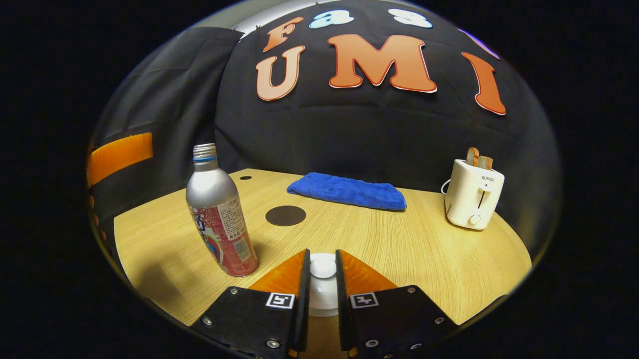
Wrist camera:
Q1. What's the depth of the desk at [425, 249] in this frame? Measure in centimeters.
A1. 22.2 cm.

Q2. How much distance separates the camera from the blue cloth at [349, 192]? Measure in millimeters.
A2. 458 mm.

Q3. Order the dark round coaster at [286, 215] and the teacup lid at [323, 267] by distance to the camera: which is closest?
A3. The teacup lid.

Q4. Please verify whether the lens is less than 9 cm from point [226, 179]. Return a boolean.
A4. False

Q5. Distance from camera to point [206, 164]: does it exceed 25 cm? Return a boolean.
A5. False

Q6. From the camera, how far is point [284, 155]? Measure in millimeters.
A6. 684 mm.

